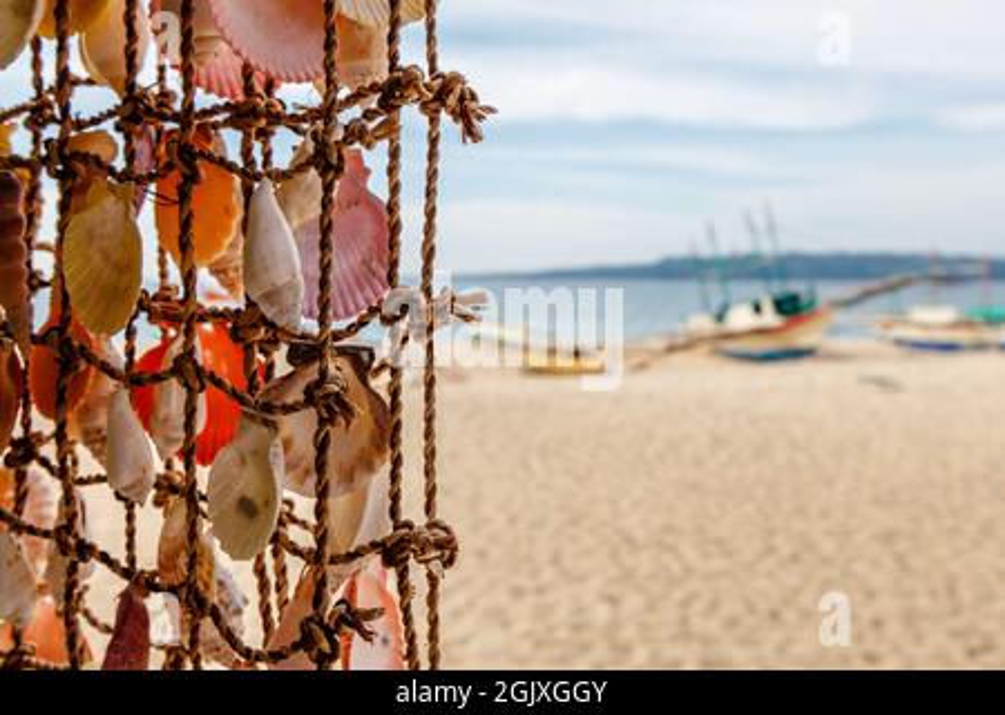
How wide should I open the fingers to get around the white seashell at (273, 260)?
16 mm

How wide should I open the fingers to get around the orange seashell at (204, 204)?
27 mm

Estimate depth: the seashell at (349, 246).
609 mm

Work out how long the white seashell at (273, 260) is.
42 mm

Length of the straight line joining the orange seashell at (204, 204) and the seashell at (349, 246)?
52 mm

